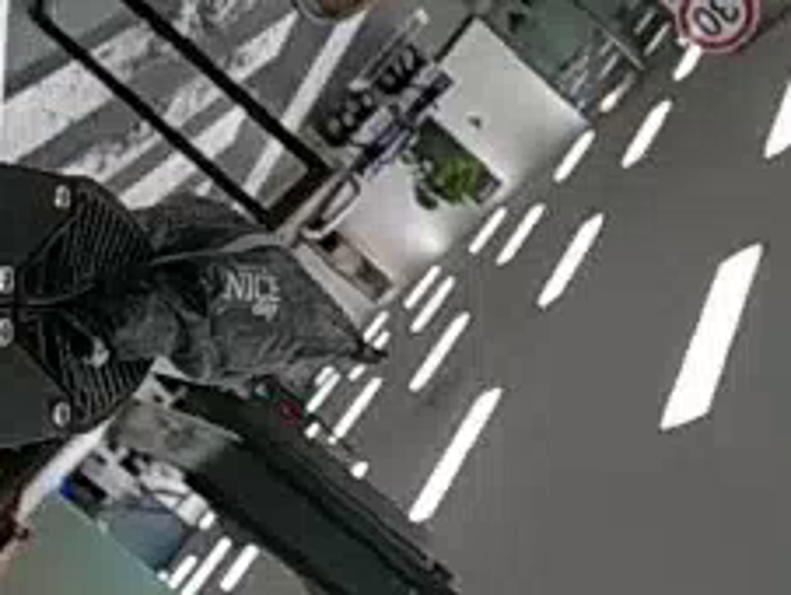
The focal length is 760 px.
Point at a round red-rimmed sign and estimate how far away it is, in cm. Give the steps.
Pixel: (719, 15)
Endpoints: (677, 14), (757, 14)
Size in pixels = 757 - 677 = 80 px
Actual size ~ 43.9 cm
Distance = focal length * actual size / size in pixels = 760 * 43.9 / 80 = 417.1 cm
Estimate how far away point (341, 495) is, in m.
2.004
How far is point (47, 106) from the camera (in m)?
2.576
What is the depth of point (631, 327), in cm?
454.4
